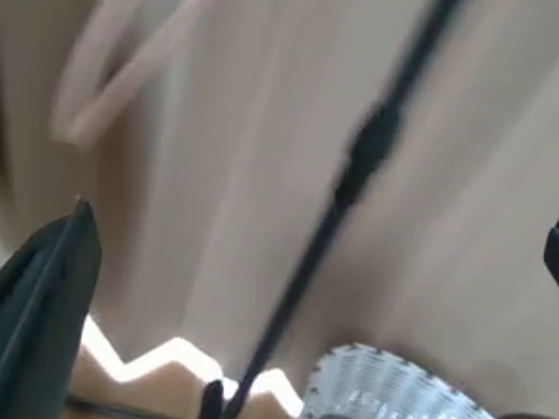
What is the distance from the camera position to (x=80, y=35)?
0.68 meters

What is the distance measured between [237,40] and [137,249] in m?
0.41

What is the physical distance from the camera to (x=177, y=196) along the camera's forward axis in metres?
0.87

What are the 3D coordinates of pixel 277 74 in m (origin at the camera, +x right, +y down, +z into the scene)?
(-0.002, -0.152, 0.714)

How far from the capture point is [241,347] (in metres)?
1.12

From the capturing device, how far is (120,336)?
41.61 inches

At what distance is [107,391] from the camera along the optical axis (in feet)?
3.27

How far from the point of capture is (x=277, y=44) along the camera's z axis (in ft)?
2.24

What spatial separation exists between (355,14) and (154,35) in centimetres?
21.7

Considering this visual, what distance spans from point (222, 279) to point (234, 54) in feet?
1.36

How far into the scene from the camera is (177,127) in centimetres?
78.1

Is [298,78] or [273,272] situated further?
[273,272]

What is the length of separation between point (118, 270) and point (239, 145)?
33.8 cm

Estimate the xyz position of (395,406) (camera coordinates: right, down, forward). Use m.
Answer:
(0.166, 0.282, 0.854)

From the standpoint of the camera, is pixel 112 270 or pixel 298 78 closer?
pixel 298 78

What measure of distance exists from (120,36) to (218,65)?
111mm

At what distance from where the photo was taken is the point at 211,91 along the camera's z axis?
2.412 ft

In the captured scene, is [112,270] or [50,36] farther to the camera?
[112,270]

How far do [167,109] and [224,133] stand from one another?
0.08m

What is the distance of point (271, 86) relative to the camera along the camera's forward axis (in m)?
0.73

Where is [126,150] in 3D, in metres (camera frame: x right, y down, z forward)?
(-0.200, -0.076, 0.809)
